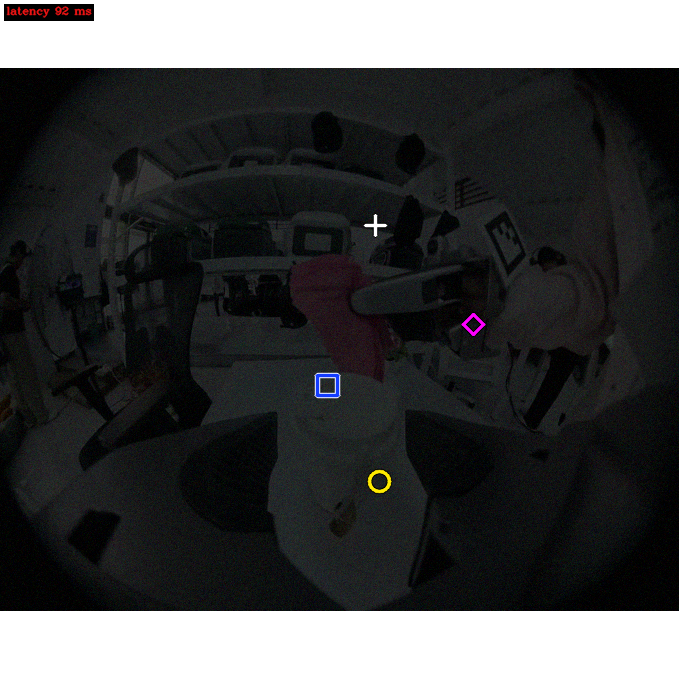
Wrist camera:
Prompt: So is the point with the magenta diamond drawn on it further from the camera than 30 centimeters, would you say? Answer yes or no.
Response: No.

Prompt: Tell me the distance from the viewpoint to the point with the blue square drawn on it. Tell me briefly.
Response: 12.7 centimeters.

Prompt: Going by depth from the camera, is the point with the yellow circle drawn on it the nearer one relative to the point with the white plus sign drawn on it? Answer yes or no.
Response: Yes.

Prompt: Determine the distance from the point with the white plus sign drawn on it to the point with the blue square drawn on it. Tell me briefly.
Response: Estimated: 143.0 centimeters.

